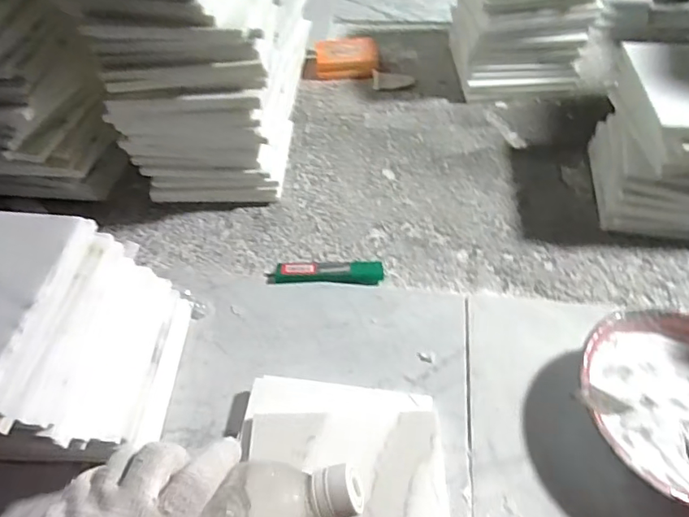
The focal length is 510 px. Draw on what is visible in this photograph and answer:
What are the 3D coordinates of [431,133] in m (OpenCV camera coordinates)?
(0.119, -0.172, 0.710)

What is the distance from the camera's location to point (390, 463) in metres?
0.402

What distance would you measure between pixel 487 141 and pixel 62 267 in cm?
53.9

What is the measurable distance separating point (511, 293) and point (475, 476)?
201 millimetres

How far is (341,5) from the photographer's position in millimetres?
907

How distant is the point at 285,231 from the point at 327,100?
25.9 centimetres

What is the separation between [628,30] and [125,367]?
900 mm

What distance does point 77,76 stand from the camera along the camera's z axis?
580 mm

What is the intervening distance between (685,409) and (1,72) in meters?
0.665

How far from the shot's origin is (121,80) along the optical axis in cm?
48.6

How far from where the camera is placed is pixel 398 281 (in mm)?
555

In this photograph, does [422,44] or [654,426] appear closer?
[654,426]

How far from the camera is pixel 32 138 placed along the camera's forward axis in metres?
0.542

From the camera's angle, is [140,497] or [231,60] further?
[231,60]

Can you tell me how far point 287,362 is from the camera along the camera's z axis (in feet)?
1.618

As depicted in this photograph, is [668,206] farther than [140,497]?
Yes

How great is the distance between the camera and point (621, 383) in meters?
0.429

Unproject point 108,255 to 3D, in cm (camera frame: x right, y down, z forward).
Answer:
(-18.9, -0.2, 41.2)

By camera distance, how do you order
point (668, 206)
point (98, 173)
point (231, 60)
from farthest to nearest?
point (98, 173) > point (668, 206) > point (231, 60)

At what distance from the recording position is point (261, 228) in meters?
0.609

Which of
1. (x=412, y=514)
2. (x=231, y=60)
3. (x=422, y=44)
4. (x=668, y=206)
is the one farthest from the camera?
(x=422, y=44)

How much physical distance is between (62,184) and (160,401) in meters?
0.315

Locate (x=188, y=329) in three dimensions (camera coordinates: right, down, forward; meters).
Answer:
(-0.155, 0.071, 0.514)
